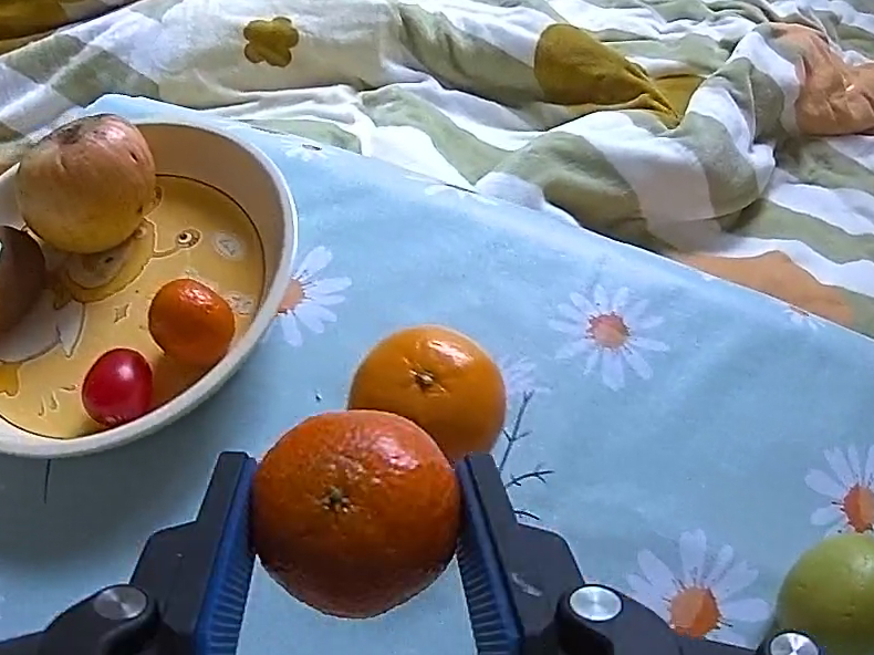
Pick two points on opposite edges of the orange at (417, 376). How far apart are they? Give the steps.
Physical span ≈ 5.5 cm
Edges: (369, 351), (504, 421)
Span in the image = √((504 − 369)² + (421 − 351)²) = 152 px
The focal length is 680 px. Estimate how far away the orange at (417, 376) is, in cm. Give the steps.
Distance = focal length × physical span / span in the image = 680 × 5.5 / 152 = 24.6 cm
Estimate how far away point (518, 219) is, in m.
0.340
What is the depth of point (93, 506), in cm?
26.4
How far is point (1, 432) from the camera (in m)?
0.258
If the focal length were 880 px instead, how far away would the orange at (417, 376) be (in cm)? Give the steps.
Distance = focal length × physical span / span in the image = 880 × 5.5 / 152 = 31.8 cm
